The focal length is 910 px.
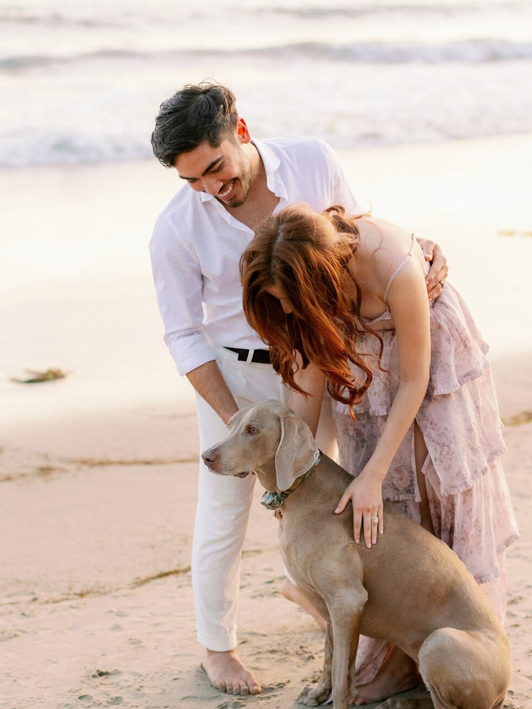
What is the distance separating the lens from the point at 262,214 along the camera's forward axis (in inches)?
143

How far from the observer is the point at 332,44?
21.9 meters

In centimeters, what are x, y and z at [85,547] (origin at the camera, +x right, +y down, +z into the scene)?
(-101, 108, 506)

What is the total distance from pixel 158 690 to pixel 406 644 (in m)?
1.16

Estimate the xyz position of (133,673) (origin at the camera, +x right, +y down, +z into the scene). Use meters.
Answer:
(-0.59, 1.43, 4.05)

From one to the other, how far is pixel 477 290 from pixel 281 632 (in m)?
4.89

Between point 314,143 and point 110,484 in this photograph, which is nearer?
point 314,143

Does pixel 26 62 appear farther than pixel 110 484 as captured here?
Yes

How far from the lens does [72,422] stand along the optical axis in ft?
20.8

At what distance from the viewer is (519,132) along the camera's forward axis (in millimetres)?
14821

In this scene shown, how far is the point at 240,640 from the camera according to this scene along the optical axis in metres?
4.33

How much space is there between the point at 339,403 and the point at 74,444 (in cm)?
294

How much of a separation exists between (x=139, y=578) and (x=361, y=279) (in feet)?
7.85

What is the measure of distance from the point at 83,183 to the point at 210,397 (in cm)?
857

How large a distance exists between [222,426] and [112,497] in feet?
6.35

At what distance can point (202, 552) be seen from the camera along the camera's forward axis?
3.99 metres

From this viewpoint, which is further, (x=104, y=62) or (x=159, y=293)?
(x=104, y=62)

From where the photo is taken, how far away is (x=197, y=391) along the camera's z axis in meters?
3.78

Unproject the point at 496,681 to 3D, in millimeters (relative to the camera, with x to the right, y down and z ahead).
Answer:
(845, 1197, 3330)

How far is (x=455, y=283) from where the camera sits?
857cm

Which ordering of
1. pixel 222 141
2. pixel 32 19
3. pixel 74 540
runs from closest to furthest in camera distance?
1. pixel 222 141
2. pixel 74 540
3. pixel 32 19

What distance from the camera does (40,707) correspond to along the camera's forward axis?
3.79 metres

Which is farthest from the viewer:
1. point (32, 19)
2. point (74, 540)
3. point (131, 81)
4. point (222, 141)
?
point (32, 19)
